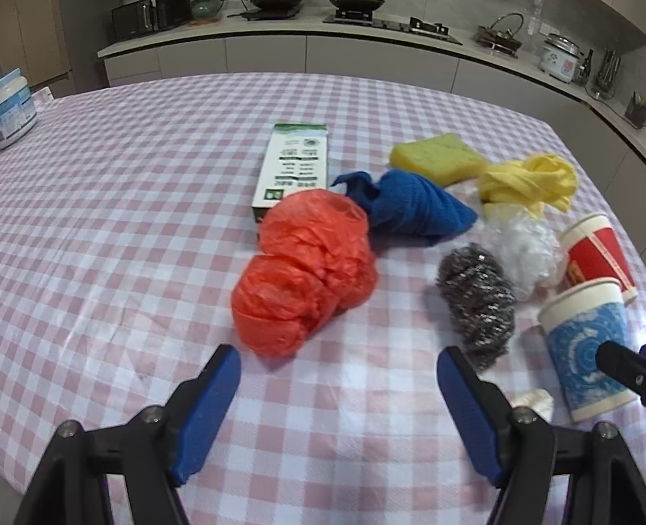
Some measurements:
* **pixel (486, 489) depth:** 0.133m
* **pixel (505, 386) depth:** 0.175m
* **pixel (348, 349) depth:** 0.193m
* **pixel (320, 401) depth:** 0.171m
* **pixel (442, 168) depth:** 0.291m
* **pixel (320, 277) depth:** 0.175m
